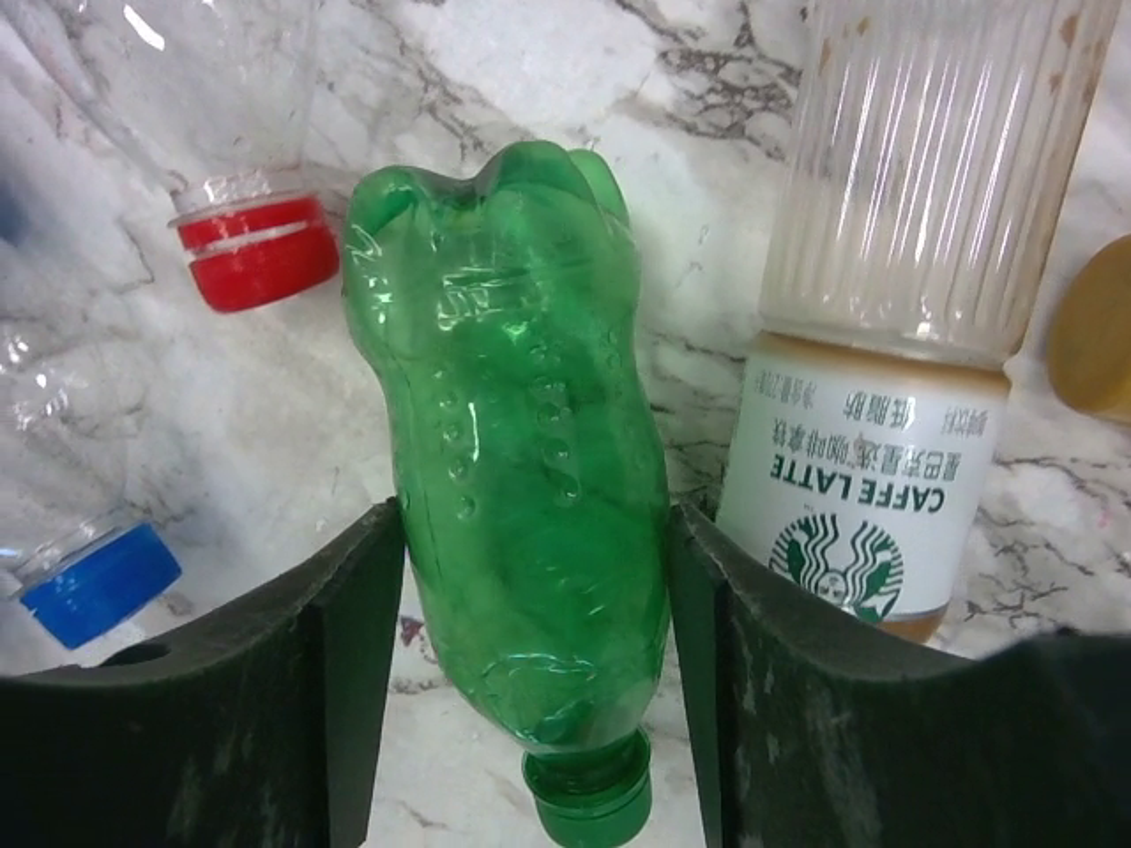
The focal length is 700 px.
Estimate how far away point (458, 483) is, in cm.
13.0
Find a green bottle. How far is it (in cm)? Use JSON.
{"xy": [522, 442], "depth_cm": 12.8}
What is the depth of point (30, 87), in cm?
17.4
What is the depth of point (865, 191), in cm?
12.7
